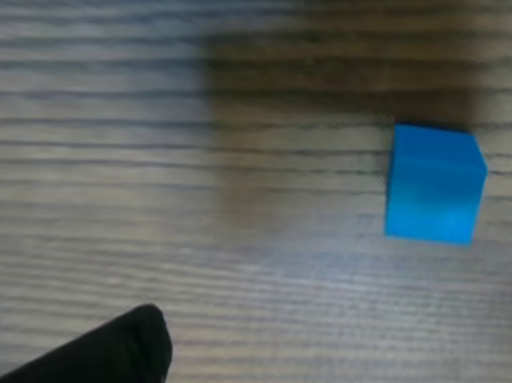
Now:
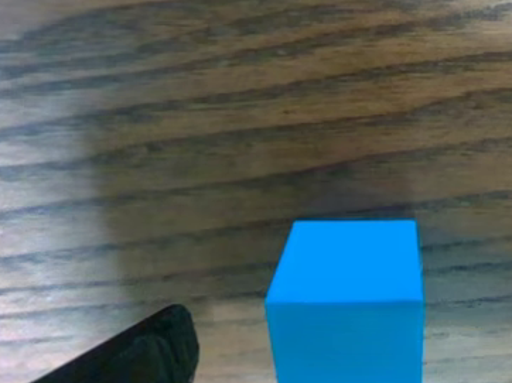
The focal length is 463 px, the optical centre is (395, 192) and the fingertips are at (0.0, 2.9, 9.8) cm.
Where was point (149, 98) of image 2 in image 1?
[326, 27]
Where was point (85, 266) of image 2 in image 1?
[250, 136]
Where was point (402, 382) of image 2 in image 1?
[462, 224]
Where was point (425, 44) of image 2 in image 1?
[502, 21]
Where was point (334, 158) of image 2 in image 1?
[430, 86]
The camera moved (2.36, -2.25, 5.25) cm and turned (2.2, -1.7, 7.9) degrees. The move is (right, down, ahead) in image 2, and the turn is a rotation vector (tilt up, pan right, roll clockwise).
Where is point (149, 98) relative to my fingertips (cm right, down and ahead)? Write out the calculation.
Match in image 1: (326, 27)
Lens distortion: small
With the camera's turn undone = (326, 27) rotated by (-2.2, 1.7, -7.9) degrees = (320, 57)
Parallax in x = 320 - 149 = 171 px
Pixels from centre = 320 - 395 = -75 px
Depth = (focal length * move right - pixels from centre * move ahead) / parallax = (463 * 2.36 - (-75) * 5.25) / 171 = (1092.68 - (-393.75)) / 171 = 1486.43 / 171 = 8.7 cm
Right of the camera = (x - centre x) * depth / focal length = (149 - 395) * 8.7 / 463 = -4.6 cm
Down from the camera = (y - centre y) * depth / focal length = (98 - 192) * 8.7 / 463 = -1.8 cm
Offset = (right, down, depth) - fingertips = (-4.6, -1.8, 8.7) - (0.0, 2.9, 9.8) = (-4.6, -4.7, -1.1) cm
Would closing now pinch that exact spot? no
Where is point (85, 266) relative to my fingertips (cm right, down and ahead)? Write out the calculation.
Match in image 1: (250, 136)
Lens distortion: small
With the camera's turn undone = (250, 136) rotated by (-2.2, 1.7, -7.9) degrees = (260, 174)
Parallax in x = 260 - 85 = 175 px
Pixels from centre = 260 - 395 = -135 px
Depth = (focal length * move right - pixels from centre * move ahead) / parallax = (463 * 2.36 - (-135) * 5.25) / 175 = (1092.68 - (-708.75)) / 175 = 1801.43 / 175 = 10.3 cm
Right of the camera = (x - centre x) * depth / focal length = (85 - 395) * 10.3 / 463 = -6.9 cm
Down from the camera = (y - centre y) * depth / focal length = (266 - 192) * 10.3 / 463 = 1.6 cm
Offset = (right, down, depth) - fingertips = (-6.9, 1.6, 10.3) - (0.0, 2.9, 9.8) = (-6.9, -1.3, 0.5) cm
Would closing now pinch that exact spot? no
